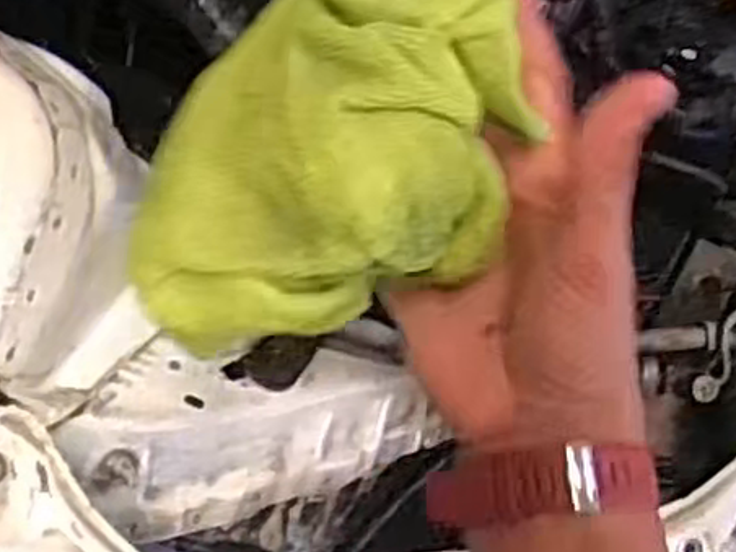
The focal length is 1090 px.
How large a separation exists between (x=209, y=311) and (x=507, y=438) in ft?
0.36

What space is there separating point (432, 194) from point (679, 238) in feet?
2.81

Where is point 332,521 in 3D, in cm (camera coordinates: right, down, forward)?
(-2.1, 15.2, 68.1)

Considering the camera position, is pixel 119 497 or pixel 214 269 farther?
pixel 119 497

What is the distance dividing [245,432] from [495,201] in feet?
0.96

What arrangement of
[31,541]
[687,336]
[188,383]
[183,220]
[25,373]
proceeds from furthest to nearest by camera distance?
1. [687,336]
2. [188,383]
3. [25,373]
4. [31,541]
5. [183,220]

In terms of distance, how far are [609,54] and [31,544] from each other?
0.39 metres

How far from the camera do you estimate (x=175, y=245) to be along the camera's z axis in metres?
0.35

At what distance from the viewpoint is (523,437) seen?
0.37 meters

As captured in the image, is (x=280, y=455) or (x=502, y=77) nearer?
(x=502, y=77)

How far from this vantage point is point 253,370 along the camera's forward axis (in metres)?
0.62

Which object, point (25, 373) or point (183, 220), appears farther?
point (25, 373)

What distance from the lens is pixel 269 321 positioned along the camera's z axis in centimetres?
35.5

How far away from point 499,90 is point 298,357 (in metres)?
0.30

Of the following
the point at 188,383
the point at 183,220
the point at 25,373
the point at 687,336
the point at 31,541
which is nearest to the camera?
the point at 183,220

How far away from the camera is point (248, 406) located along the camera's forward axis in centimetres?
60.9

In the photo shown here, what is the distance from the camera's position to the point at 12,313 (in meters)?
0.49

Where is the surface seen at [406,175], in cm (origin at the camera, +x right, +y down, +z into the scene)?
(1.2, -3.1, 32.9)

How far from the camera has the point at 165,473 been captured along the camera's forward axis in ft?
1.91

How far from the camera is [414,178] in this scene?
33.1 centimetres

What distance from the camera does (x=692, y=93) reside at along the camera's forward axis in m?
0.60

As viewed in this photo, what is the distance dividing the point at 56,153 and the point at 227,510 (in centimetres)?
22.8

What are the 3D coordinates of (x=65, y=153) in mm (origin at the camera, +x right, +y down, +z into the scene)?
(-140, -57, 509)
